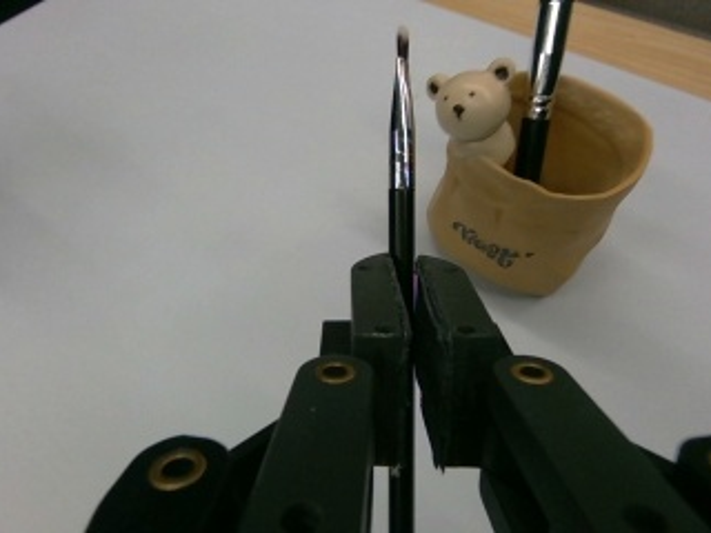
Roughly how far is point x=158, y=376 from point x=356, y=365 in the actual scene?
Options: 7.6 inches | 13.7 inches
7.6 inches

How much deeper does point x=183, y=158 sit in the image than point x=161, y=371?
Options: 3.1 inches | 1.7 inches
3.1 inches

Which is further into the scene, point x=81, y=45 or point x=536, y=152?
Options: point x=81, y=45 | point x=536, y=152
point x=81, y=45

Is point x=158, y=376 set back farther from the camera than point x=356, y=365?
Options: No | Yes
Yes

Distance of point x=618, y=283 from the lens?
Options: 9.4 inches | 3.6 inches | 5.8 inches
9.4 inches

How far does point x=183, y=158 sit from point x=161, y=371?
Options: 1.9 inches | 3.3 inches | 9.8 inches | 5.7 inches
5.7 inches

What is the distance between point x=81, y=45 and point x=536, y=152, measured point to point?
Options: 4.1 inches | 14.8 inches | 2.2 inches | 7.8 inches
14.8 inches

